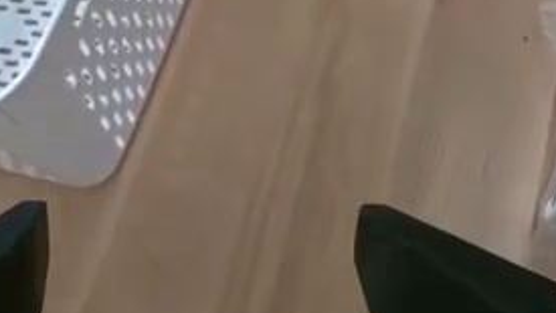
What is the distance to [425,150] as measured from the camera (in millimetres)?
233

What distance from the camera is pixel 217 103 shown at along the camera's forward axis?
0.255m

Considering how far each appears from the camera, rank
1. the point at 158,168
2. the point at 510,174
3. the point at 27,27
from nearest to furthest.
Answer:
the point at 510,174 → the point at 158,168 → the point at 27,27

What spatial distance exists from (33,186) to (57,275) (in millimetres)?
40

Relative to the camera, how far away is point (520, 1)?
0.250 m

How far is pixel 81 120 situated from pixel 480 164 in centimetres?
13.0

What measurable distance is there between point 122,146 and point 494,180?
12.9 centimetres

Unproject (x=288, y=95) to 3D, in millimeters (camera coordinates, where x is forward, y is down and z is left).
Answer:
(251, -23, -3)

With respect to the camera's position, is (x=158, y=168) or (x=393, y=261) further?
(x=158, y=168)

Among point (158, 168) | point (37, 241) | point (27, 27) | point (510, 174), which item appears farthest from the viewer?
point (27, 27)

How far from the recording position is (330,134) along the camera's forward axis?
0.242 metres

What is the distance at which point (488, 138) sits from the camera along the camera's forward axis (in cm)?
23.1

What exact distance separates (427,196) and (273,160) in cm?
5.3

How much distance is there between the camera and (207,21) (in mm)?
272

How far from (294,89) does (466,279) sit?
0.173 metres

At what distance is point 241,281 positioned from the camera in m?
0.224

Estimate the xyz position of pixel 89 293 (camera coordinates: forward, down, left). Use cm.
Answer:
(23.2, 5.0, 6.8)

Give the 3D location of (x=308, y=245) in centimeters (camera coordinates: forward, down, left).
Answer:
(22.6, 3.0, -0.9)

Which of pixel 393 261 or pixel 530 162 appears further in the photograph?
pixel 530 162

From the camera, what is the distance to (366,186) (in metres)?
0.231

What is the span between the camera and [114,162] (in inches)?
9.60

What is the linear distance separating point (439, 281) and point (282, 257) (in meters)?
0.140
